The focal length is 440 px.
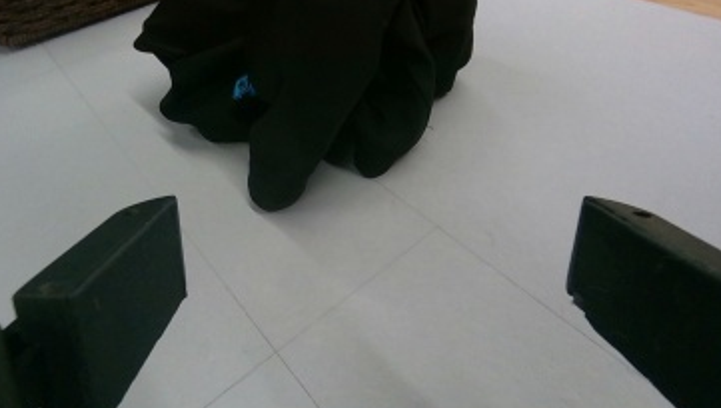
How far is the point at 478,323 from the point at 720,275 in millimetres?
121

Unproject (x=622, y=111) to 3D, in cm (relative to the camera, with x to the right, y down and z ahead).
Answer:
(15.9, -5.7, 27.0)

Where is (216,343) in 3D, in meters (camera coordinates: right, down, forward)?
(-0.059, 0.057, 0.175)

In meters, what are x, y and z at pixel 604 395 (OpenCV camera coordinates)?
(0.087, 0.068, 0.162)

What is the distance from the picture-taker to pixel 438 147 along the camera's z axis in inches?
9.97

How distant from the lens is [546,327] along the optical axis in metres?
0.180

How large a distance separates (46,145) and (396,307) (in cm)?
23.9

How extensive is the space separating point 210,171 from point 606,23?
0.316 m

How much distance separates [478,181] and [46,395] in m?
0.209

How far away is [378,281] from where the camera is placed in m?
0.195

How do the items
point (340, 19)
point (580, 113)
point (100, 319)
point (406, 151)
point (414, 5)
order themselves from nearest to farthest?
point (100, 319) → point (340, 19) → point (414, 5) → point (406, 151) → point (580, 113)

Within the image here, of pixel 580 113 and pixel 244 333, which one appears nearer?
pixel 244 333

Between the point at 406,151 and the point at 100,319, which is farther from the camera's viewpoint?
the point at 406,151

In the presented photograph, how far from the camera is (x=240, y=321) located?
182 mm

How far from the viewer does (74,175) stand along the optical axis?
242 mm

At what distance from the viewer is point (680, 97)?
0.277 metres

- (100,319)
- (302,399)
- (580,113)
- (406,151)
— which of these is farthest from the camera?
(580,113)

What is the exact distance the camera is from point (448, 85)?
274 millimetres

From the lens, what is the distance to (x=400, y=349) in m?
0.174

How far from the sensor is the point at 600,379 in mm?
166

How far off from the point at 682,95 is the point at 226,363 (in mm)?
303

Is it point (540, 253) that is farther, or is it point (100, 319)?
point (540, 253)

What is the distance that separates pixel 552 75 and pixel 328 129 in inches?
7.13
